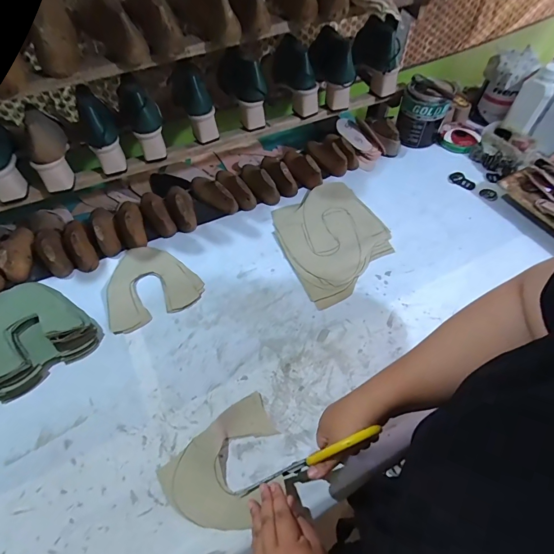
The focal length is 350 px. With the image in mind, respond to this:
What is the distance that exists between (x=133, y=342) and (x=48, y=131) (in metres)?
0.41

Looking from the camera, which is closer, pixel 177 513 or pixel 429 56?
pixel 177 513

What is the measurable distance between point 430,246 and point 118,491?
2.271 feet

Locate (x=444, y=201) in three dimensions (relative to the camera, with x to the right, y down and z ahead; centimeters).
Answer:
(37.8, -17.1, 79.7)

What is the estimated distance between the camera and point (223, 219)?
2.567ft

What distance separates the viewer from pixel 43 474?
51.3 centimetres

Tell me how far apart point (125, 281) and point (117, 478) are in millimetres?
341

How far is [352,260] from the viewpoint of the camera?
0.70m

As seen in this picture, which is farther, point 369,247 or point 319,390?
point 369,247

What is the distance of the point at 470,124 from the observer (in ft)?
3.04

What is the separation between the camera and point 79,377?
58.6 centimetres

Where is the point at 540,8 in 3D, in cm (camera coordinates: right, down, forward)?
(94.9, -96.7, 127.2)

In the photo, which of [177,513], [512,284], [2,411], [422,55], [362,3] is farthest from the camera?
[422,55]

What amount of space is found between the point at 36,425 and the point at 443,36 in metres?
1.55

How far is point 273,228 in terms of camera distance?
2.498ft

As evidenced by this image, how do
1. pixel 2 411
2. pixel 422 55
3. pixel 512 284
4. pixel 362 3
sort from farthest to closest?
1. pixel 422 55
2. pixel 362 3
3. pixel 2 411
4. pixel 512 284

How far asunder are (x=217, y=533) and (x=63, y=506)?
0.22 meters

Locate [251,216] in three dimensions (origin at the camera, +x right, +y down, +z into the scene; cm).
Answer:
(-5.8, -13.4, 78.6)

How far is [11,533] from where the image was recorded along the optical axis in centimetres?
47.5

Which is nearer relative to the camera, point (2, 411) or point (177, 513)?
point (177, 513)

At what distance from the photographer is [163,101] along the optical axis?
993 mm

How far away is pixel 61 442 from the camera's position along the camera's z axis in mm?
535

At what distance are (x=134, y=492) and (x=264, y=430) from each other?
19.8 centimetres
